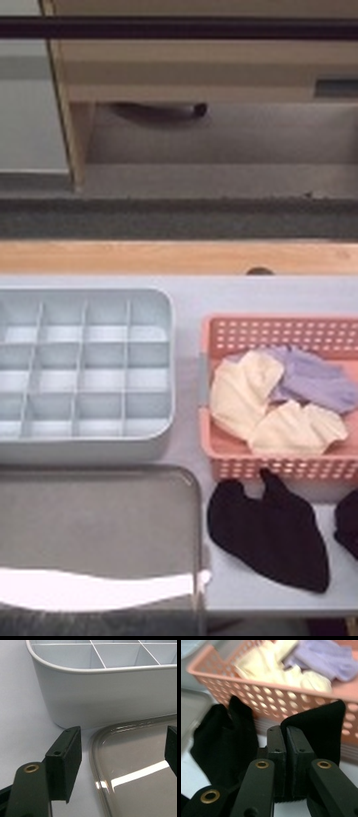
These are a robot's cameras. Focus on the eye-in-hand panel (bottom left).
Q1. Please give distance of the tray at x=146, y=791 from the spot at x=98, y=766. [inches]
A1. approx. 1.9in

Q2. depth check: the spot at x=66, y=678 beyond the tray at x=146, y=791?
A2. no

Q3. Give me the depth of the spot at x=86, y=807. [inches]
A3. approx. 5.0in

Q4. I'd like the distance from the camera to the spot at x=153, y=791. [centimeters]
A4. approx. 13.7cm

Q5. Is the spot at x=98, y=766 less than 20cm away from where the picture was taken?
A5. yes

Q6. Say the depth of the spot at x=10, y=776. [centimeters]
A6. approx. 14.0cm

